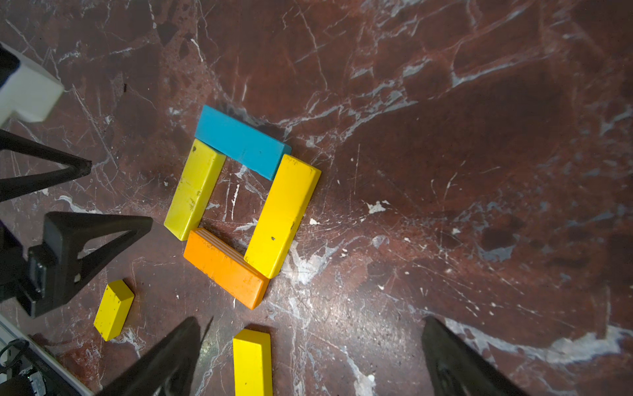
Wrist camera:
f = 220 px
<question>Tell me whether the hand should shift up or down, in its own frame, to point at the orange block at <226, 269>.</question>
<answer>down</answer>
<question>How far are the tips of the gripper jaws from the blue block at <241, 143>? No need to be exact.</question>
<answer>14 centimetres</answer>
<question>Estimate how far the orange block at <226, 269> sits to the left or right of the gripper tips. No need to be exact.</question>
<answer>7 centimetres left</answer>
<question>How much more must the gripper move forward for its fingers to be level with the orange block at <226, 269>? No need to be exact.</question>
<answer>9 centimetres</answer>
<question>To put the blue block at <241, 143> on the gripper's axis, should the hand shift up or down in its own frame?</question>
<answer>up</answer>
